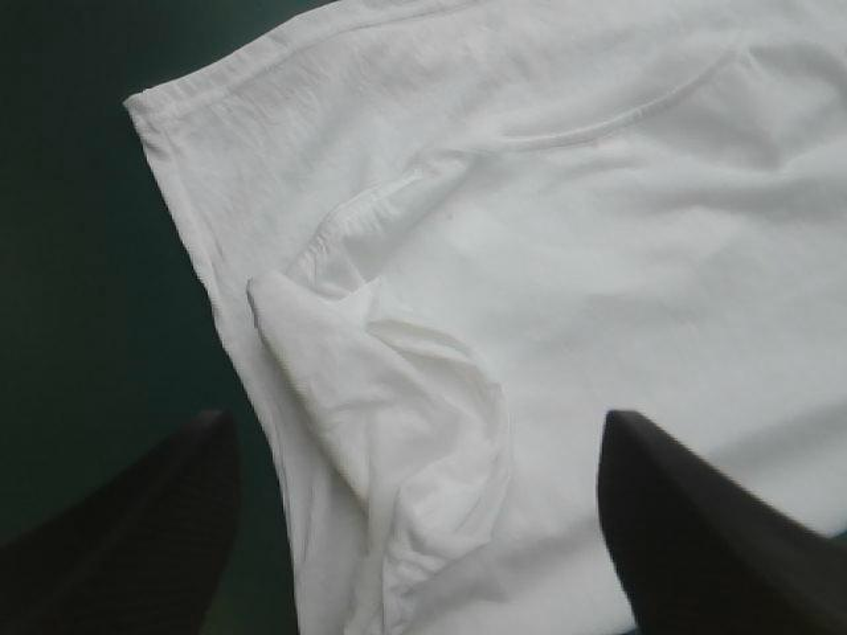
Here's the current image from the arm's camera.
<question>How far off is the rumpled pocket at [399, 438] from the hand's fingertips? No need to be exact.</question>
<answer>153mm</answer>
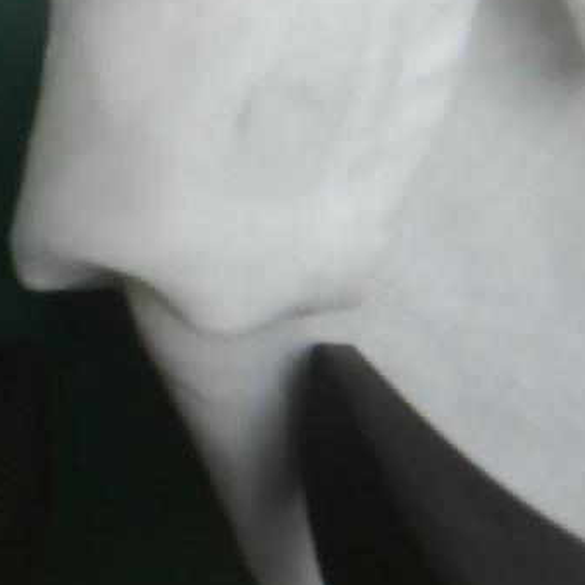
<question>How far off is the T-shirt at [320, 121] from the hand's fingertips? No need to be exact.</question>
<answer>45mm</answer>
